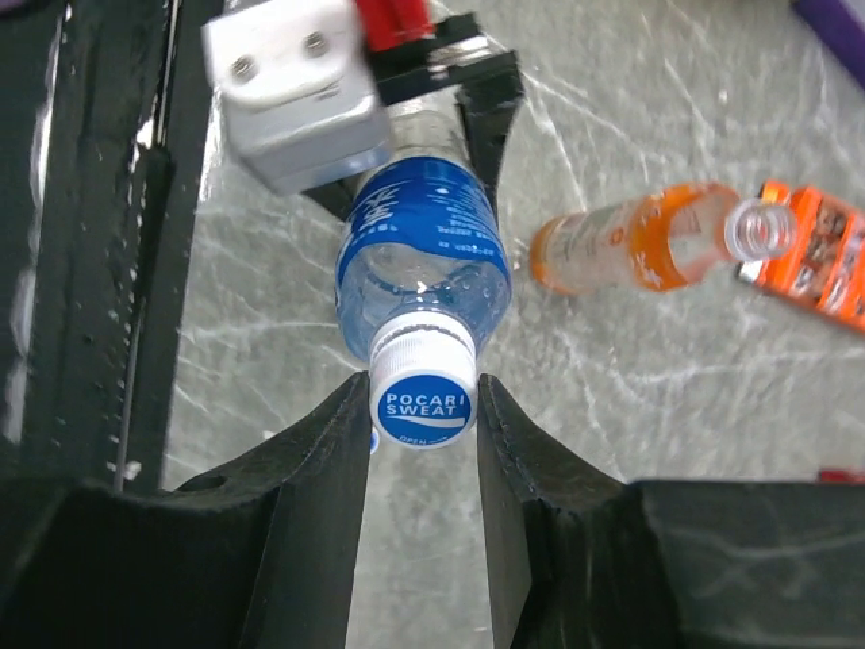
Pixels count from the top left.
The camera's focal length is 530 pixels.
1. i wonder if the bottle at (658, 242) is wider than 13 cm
no
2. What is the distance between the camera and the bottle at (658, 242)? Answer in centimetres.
28.8
